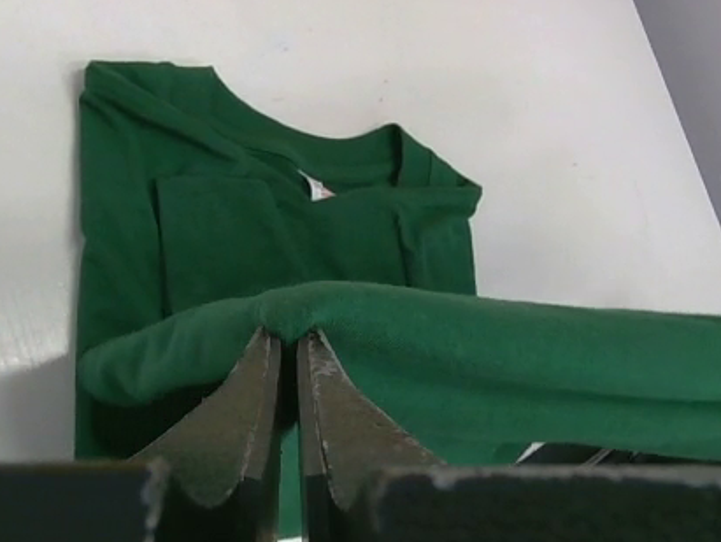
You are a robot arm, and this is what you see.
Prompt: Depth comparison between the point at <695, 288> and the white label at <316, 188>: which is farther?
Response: The point at <695, 288>, I'd say.

